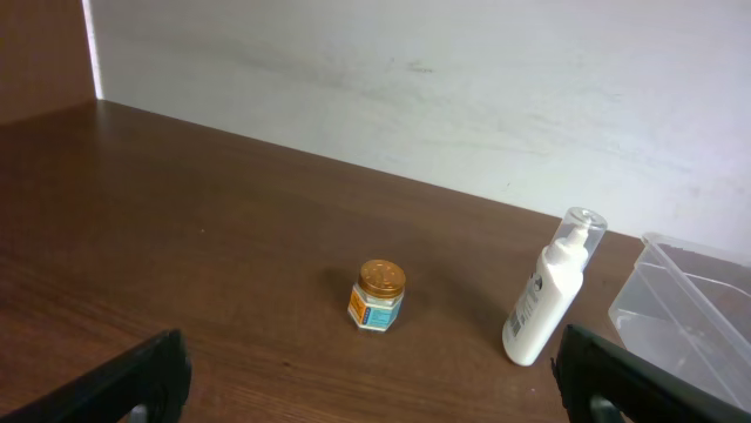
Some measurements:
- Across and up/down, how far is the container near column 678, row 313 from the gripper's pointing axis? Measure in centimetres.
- 24.7 centimetres to the right and 13.8 centimetres down
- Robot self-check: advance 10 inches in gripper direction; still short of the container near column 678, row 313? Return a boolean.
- false
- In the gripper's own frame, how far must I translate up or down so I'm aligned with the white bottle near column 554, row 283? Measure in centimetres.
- 9.9 centimetres down
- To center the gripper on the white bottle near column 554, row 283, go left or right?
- right
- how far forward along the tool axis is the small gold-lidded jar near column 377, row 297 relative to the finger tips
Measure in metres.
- 0.172 metres
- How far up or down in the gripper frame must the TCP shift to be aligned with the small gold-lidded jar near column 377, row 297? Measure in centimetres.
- 12.2 centimetres down
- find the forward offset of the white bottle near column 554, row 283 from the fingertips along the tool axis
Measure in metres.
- 0.159 metres
